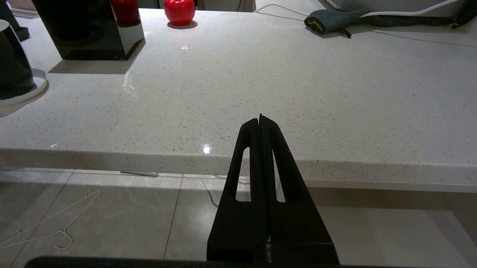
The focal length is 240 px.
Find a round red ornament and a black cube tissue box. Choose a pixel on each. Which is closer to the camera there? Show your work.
Round red ornament: at (179, 10), depth ≈ 59.1 cm
Black cube tissue box: at (89, 30), depth ≈ 43.8 cm
Compare the depths: 43.8 < 59.1
Closer to the camera: black cube tissue box
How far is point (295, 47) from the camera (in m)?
0.544
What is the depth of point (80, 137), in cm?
31.0
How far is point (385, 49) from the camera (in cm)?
55.7
